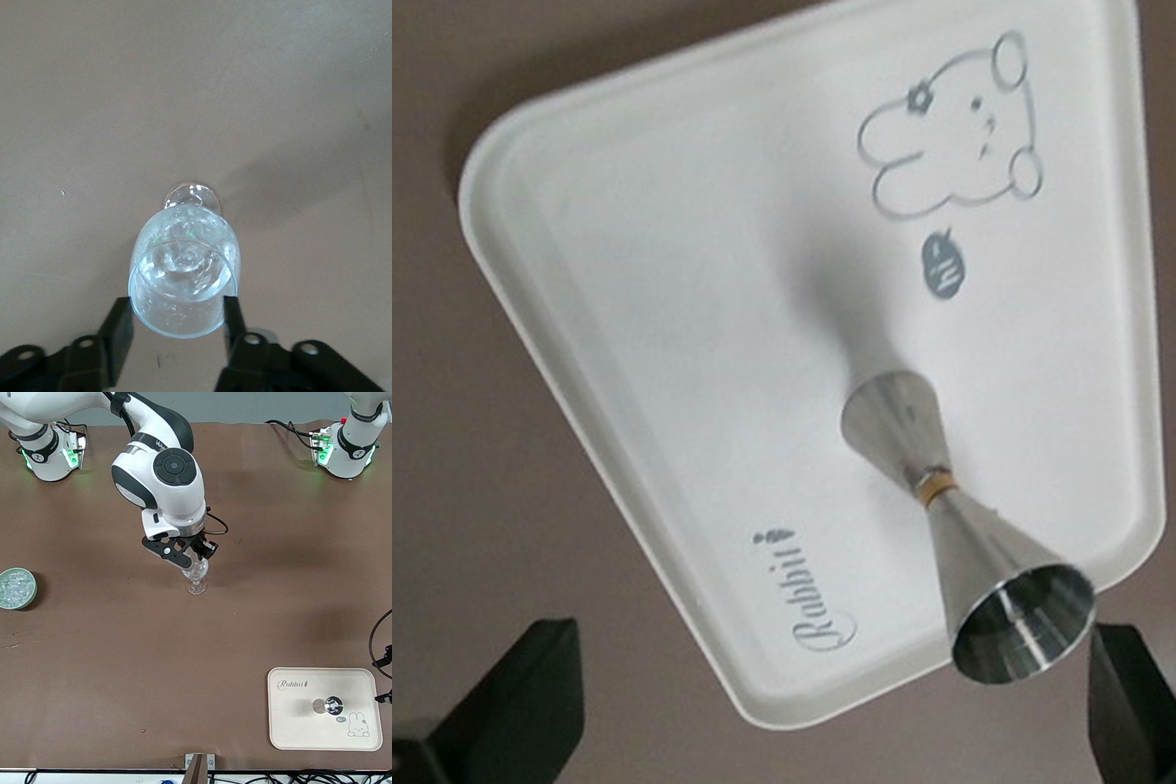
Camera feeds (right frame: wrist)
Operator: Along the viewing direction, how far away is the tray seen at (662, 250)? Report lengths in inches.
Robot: Approximately 11.0 inches.
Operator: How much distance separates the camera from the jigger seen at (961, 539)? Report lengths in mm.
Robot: Approximately 262 millimetres.
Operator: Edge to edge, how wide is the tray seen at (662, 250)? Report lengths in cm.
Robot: Approximately 22.2 centimetres.
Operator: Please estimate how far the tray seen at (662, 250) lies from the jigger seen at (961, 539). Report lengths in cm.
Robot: Approximately 13.2 centimetres.
